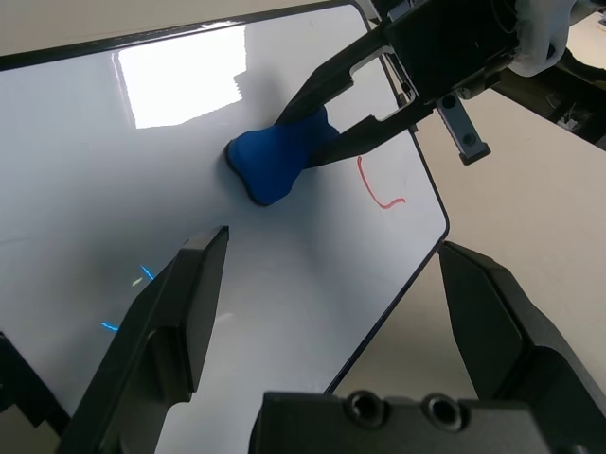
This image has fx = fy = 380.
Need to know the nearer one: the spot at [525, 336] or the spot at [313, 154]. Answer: The spot at [525, 336], I think.
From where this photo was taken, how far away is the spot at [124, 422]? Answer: About 6.5 centimetres.
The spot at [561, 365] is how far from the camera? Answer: The camera is 7.6 centimetres from the spot at [561, 365].
